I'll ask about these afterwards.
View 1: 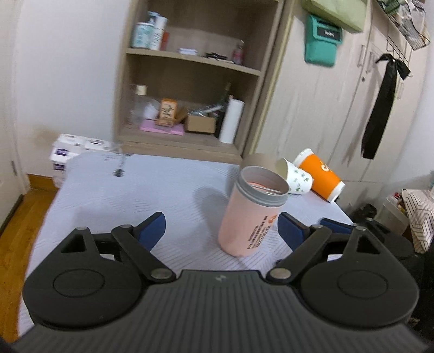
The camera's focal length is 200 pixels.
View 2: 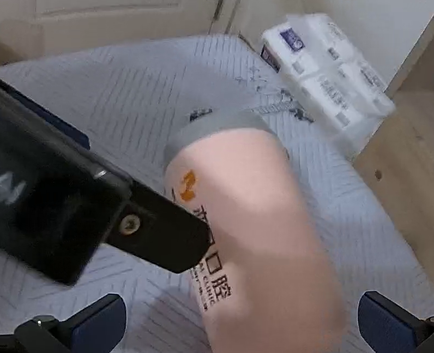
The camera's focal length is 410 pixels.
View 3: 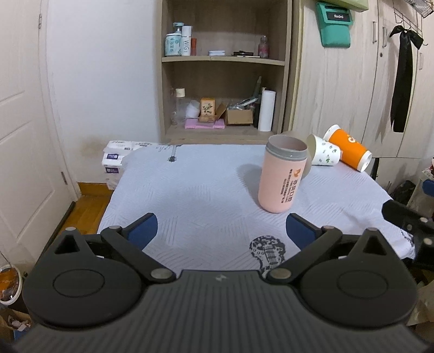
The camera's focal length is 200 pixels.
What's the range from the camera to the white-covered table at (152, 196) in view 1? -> 0.319 m
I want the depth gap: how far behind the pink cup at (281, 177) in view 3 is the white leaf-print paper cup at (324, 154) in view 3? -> 0.155 m
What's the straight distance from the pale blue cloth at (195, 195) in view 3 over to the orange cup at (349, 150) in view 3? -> 0.399 m
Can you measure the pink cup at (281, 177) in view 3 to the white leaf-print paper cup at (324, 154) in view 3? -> 0.226 m
